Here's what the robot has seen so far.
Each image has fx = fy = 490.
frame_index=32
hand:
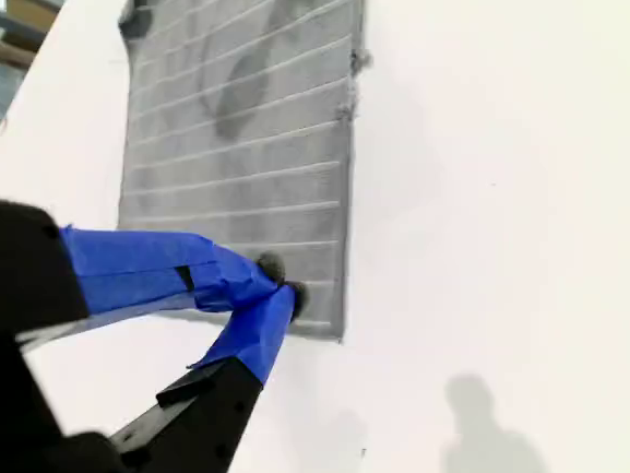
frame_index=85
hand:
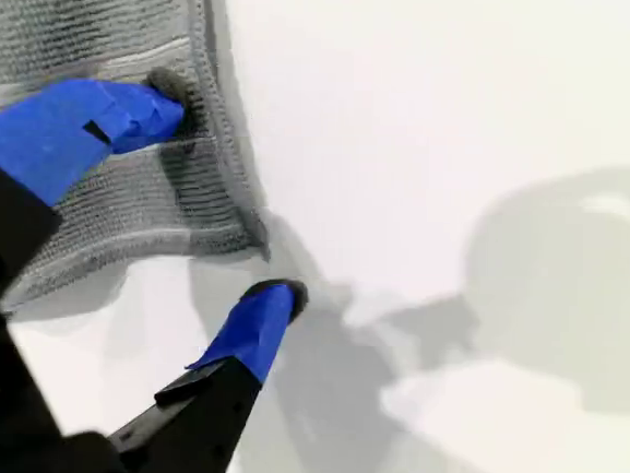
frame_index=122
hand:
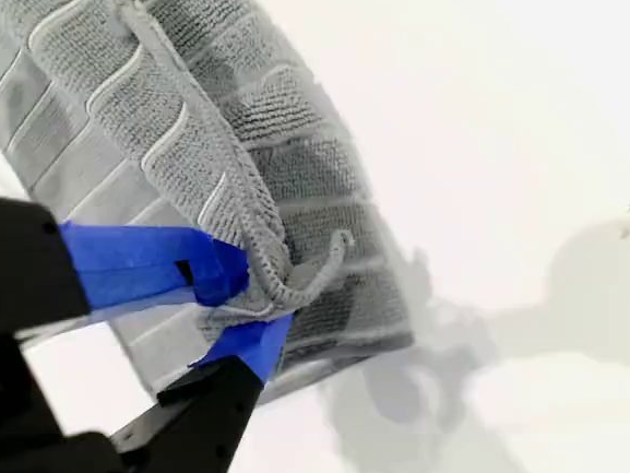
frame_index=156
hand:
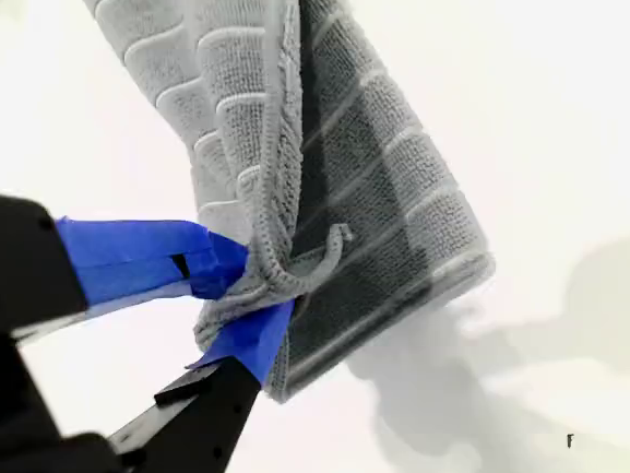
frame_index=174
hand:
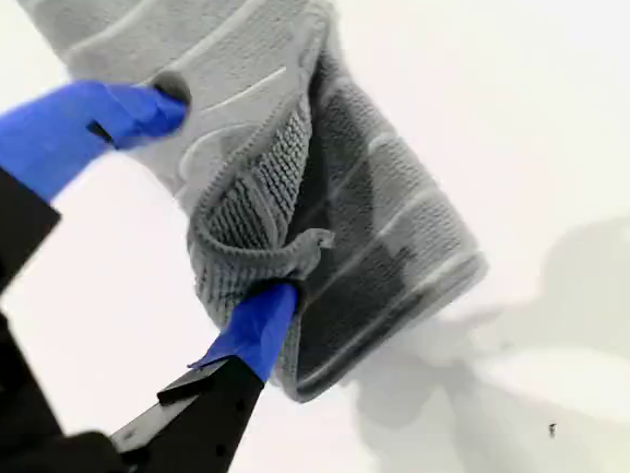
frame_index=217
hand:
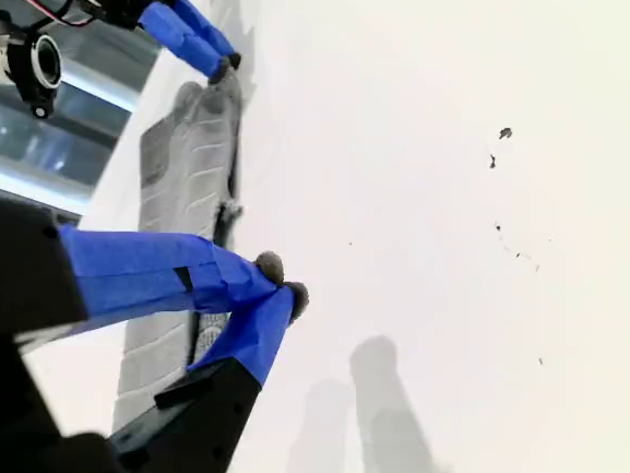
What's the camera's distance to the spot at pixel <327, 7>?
262 millimeters

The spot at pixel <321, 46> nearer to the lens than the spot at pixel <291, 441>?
no

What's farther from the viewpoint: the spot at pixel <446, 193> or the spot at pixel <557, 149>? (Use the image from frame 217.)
the spot at pixel <446, 193>

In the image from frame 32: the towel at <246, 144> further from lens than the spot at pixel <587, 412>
yes

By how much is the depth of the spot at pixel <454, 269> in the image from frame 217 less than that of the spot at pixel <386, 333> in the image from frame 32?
112 millimeters

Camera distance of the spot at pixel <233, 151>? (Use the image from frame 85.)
140 millimeters

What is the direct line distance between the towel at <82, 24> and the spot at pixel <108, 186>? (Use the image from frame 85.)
47 millimeters

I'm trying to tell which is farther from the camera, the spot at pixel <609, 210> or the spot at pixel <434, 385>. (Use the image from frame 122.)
the spot at pixel <434, 385>

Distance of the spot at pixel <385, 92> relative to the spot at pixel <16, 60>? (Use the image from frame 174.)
188 millimeters

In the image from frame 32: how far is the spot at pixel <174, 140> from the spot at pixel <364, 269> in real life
205 millimeters

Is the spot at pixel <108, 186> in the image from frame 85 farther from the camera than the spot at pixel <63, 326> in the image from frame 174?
no

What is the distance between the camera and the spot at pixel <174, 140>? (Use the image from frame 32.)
386 millimeters

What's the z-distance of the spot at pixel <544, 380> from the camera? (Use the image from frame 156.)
188 millimeters

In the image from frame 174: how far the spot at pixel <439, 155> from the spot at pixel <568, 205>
47 millimeters

